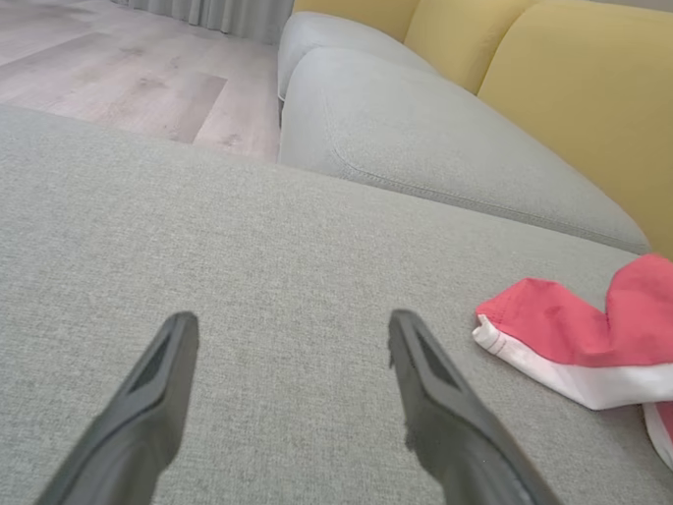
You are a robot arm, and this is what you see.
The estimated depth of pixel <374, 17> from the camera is two hundred seventy centimetres.
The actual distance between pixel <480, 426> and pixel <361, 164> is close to sixty-two centimetres.
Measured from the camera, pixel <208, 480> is seventeen centimetres away.
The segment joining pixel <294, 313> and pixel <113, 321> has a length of nine centimetres.
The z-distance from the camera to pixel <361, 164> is sixty-eight centimetres.
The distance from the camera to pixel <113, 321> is twenty-two centimetres.
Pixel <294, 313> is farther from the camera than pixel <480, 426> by nineteen centimetres.
